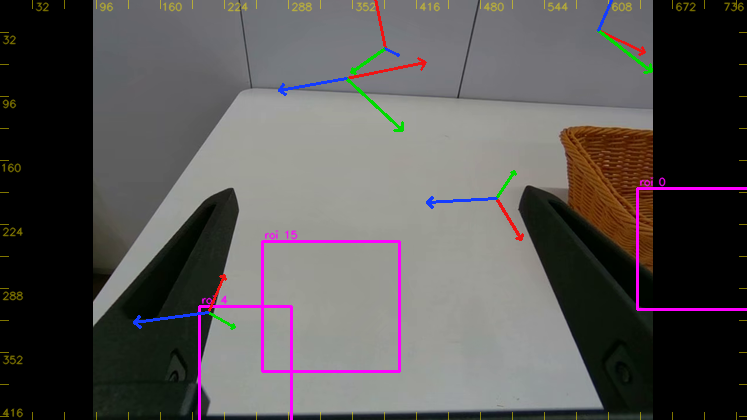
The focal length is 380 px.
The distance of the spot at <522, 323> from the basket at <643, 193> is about 0.30m.
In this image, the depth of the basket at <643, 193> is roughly 0.50m.
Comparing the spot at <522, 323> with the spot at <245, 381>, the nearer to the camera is the spot at <245, 381>.
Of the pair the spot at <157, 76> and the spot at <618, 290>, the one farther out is the spot at <157, 76>.
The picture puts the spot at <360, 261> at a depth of 0.39m.
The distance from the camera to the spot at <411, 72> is 0.68m.
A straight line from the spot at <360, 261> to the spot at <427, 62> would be 0.44m long.
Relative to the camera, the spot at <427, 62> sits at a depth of 0.67m.
